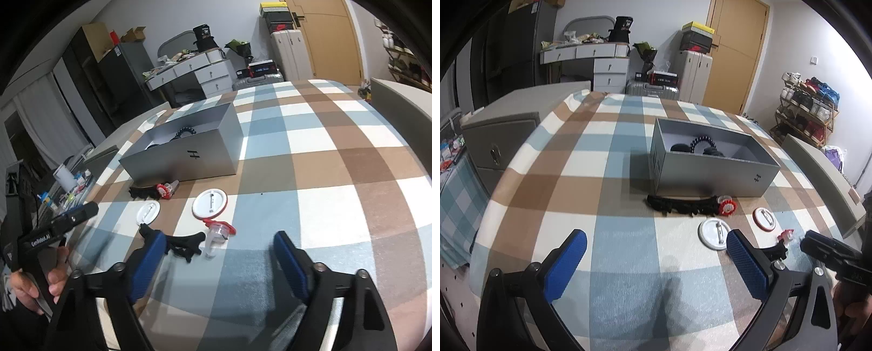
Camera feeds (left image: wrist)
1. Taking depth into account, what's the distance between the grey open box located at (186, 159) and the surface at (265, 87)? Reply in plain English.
Best guess: 43.5 cm.
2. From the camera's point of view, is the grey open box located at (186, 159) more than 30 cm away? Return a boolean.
false
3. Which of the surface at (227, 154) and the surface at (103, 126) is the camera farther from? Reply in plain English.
The surface at (103, 126), it's more distant.
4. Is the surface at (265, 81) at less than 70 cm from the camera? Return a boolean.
false
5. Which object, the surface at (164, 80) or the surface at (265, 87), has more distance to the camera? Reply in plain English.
The more distant is the surface at (164, 80).
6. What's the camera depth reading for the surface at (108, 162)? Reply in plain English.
Approximately 53.7 cm.
